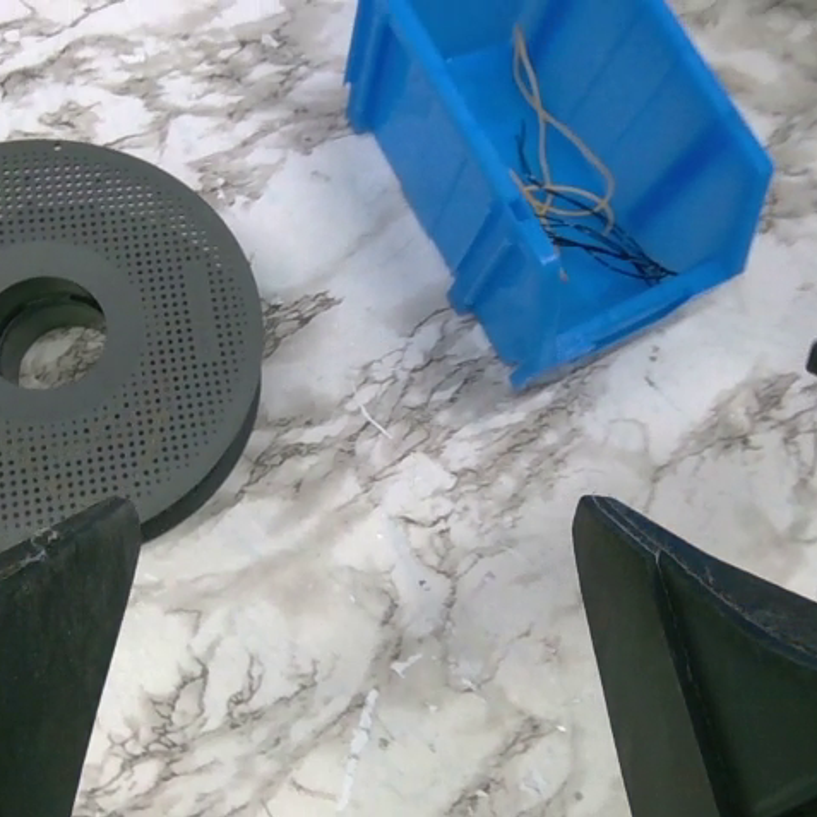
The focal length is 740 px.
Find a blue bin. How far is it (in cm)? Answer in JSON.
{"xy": [632, 93], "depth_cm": 43.4}
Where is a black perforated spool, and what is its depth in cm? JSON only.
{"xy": [38, 235], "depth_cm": 34.7}
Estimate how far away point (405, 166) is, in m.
0.448
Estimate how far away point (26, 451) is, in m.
0.321
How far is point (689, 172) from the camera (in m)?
0.423
